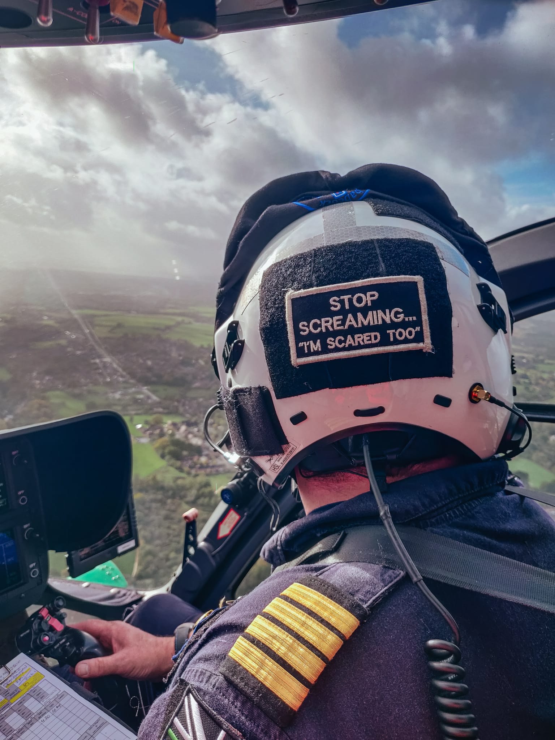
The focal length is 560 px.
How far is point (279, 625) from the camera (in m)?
0.380
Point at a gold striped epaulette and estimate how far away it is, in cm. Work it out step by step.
Location: (291, 646)
Opposite edges: (249, 698), (338, 588)
Apparent size = sqrt((338 - 249)**2 + (698 - 588)**2) = 141 px
Physical size ~ 9.3 cm
Depth = focal length * physical size / apparent size = 560 * 9.3 / 141 = 36.9 cm
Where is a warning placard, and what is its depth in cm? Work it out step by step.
Location: (357, 318)
Opposite edges: (288, 328), (427, 309)
Apparent size = sqrt((427 - 288)**2 + (328 - 309)**2) = 140 px
Physical size ~ 11.1 cm
Depth = focal length * physical size / apparent size = 560 * 11.1 / 140 = 44.4 cm
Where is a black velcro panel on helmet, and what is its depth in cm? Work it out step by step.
Location: (350, 272)
Opposite edges: (261, 331), (449, 299)
Apparent size = sqrt((449 - 261)**2 + (331 - 299)**2) = 191 px
Physical size ~ 15.5 cm
Depth = focal length * physical size / apparent size = 560 * 15.5 / 191 = 45.4 cm
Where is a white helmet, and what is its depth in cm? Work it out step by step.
Location: (363, 343)
Opposite edges: (217, 358), (510, 329)
Apparent size = sqrt((510 - 217)**2 + (358 - 329)**2) = 294 px
Physical size ~ 24.8 cm
Depth = focal length * physical size / apparent size = 560 * 24.8 / 294 = 47.2 cm
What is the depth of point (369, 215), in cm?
49.7
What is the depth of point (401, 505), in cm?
43.5
